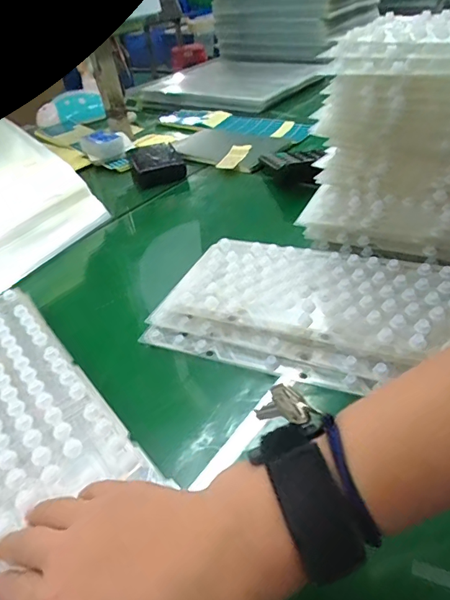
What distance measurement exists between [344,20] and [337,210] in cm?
75.3

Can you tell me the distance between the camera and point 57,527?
0.232m

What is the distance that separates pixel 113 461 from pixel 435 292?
29.3cm

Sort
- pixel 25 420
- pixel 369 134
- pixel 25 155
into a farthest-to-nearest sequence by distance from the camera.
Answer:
1. pixel 25 155
2. pixel 369 134
3. pixel 25 420

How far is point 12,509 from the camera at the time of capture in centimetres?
28.9

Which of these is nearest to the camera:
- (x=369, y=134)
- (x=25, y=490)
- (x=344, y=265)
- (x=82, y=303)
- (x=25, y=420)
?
(x=25, y=490)

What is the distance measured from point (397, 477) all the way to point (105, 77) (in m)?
0.815

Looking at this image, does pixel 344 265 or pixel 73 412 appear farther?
pixel 344 265

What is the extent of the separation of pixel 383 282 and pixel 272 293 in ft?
0.339

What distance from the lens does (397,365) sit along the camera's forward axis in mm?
353

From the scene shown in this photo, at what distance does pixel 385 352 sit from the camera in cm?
35.3

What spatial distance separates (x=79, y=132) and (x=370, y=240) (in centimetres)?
70.4

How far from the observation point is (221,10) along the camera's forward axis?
3.539 ft

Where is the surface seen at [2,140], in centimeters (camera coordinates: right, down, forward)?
(-27.9, -20.0, 55.1)

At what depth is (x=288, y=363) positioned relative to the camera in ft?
1.241

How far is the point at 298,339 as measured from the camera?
1.246 feet

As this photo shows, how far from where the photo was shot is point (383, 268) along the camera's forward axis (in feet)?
1.383

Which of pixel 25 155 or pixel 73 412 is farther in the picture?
pixel 25 155

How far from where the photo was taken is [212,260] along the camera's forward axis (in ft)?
1.529

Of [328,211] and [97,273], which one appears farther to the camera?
[97,273]

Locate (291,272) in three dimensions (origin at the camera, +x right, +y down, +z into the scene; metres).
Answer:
(0.066, -0.027, 0.436)

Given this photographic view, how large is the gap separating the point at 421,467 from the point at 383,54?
33.5cm

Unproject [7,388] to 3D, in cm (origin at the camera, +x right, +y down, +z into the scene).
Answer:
(-17.7, 7.2, 37.0)
